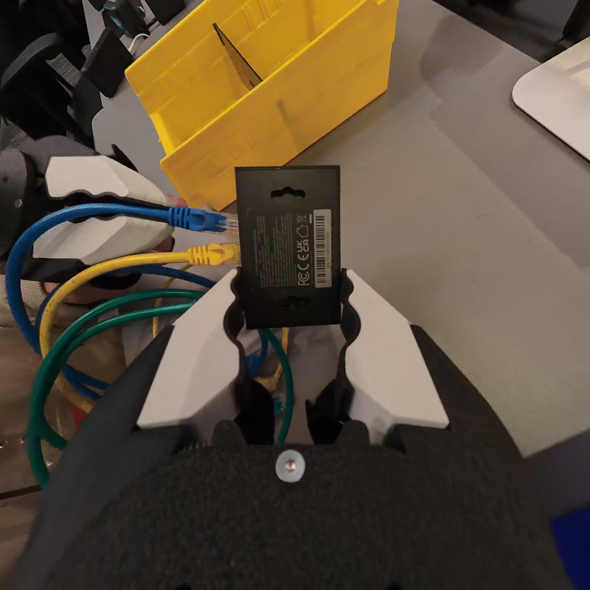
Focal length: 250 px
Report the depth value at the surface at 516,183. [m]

0.231 m

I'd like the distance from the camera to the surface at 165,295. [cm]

15.5 cm

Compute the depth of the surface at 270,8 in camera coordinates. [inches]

13.4 in

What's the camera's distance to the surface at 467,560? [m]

0.039 m

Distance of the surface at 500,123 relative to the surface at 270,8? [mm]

338 mm

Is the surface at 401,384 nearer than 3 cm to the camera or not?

nope

